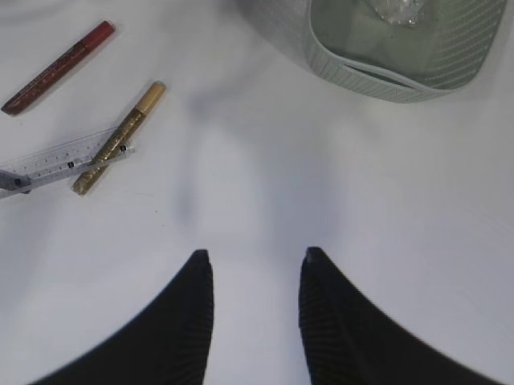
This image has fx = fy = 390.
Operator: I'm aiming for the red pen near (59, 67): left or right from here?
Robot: left
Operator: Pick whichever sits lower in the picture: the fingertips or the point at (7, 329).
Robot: the point at (7, 329)
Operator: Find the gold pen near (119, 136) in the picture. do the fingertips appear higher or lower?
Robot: lower
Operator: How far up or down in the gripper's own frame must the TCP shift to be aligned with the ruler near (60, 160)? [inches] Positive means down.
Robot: 3
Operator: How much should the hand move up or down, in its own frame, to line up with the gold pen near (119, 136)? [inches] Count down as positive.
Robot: 2
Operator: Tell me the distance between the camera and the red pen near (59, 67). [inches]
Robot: 15
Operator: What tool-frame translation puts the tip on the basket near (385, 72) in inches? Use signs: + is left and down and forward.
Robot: -4, -1, 8
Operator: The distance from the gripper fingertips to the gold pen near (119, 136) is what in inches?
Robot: 12
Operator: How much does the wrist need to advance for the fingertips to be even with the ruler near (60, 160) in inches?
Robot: 10
